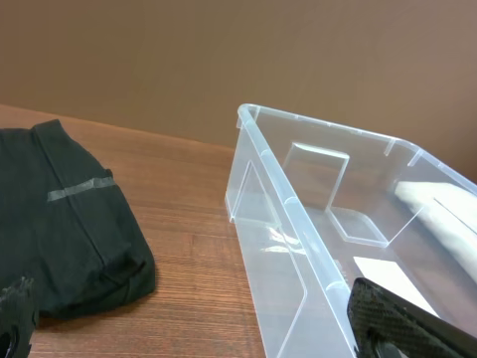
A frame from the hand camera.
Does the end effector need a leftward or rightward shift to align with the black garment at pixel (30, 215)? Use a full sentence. The black garment at pixel (30, 215) lies to the gripper's left.
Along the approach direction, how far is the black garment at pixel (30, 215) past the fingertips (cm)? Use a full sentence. The forward offset of the black garment at pixel (30, 215) from the gripper's fingertips along the gripper's pointing direction is 17.7 cm.
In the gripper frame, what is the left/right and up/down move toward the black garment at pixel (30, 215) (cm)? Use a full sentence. The alignment correction needed for the black garment at pixel (30, 215) in the gripper's own frame is 15.0 cm to the left and 8.5 cm down.
